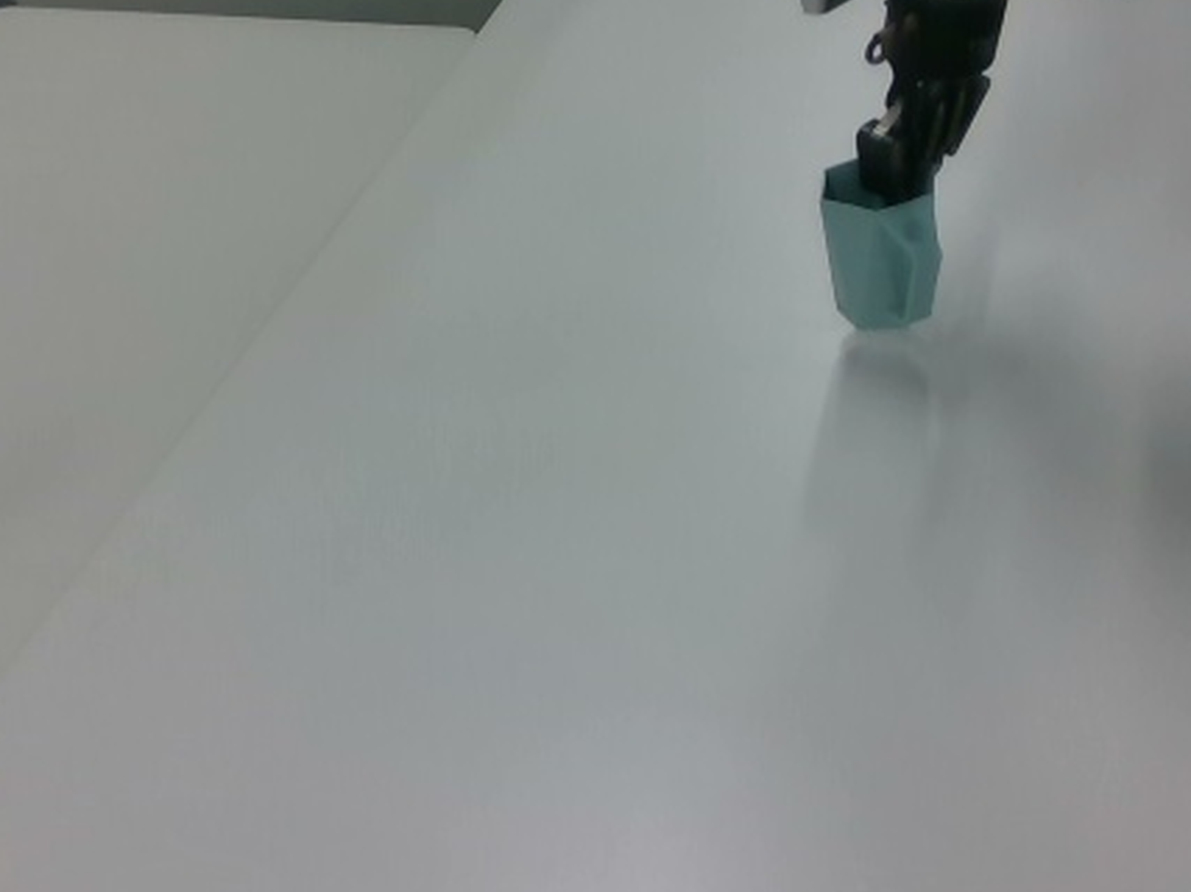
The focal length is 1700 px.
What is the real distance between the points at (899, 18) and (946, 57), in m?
0.040
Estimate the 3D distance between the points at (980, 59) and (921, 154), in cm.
8.3
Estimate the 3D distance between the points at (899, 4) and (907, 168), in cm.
11.6
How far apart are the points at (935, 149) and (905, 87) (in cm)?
7.5
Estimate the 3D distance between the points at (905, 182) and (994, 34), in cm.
12.5
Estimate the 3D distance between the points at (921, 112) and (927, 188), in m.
0.080
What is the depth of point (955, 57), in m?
1.103
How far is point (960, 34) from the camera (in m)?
1.093
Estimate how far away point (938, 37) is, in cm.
109.6
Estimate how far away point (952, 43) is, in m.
1.097
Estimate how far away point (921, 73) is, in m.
1.118
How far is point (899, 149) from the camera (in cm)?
113.8
